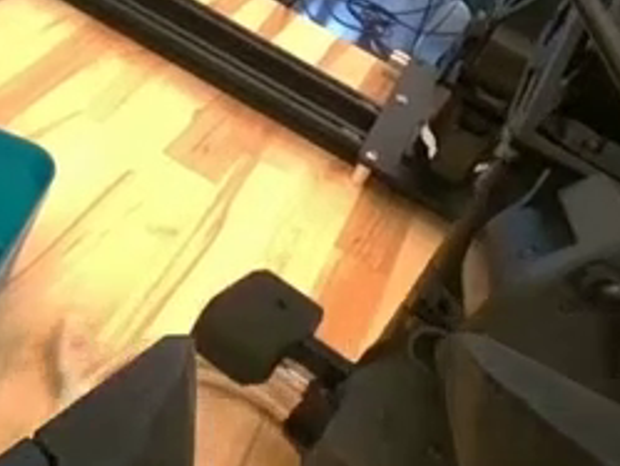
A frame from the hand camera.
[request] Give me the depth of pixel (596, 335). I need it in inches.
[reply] Approximately 8.4 inches.
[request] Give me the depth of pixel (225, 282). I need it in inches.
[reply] Approximately 19.0 inches.
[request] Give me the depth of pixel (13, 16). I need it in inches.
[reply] Approximately 23.1 inches.
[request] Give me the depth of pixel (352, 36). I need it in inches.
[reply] Approximately 97.0 inches.
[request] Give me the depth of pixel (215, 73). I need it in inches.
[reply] Approximately 24.9 inches.
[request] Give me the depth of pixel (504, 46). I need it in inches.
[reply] Approximately 21.2 inches.
